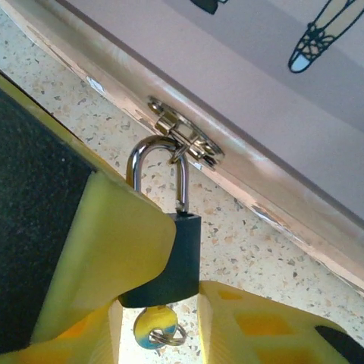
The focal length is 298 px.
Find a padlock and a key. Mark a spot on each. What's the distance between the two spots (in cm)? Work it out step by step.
Padlock: at (173, 258), depth ≈ 8.8 cm
Key: at (155, 328), depth ≈ 9.3 cm
Gap across the image ≈ 2.4 cm
Depth gap = 9.3 − 8.8 = 0.5 cm
Distance = √(gap across the image² + depth gap²) = √(2.4² + 0.5²) = 2.5 cm
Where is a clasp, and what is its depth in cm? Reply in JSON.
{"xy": [180, 140], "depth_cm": 9.0}
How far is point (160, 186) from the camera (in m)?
0.148
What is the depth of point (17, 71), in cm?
15.9
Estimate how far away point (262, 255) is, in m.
0.141
